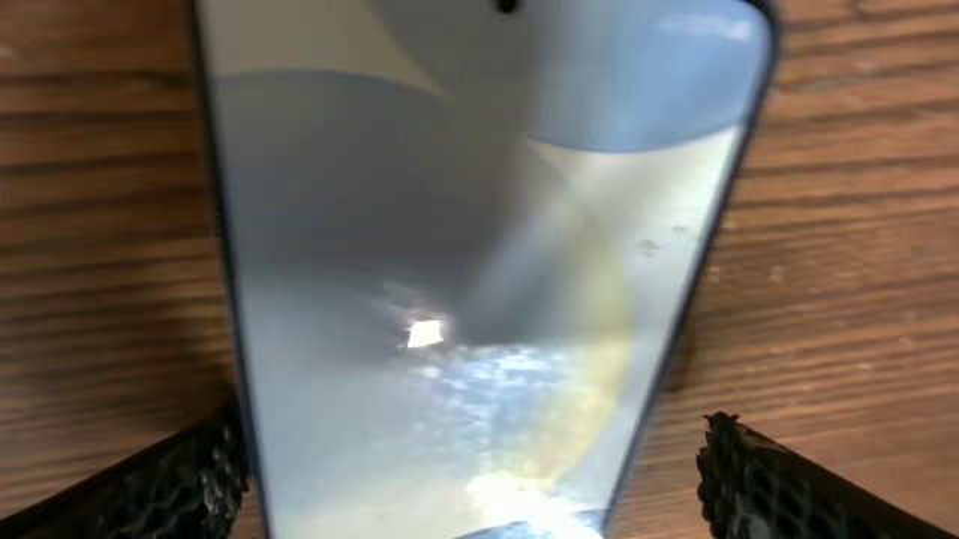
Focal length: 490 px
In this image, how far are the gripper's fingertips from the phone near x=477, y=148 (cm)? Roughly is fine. I estimate 6 centimeters.
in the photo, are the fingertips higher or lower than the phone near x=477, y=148 The fingertips are lower in the photo.
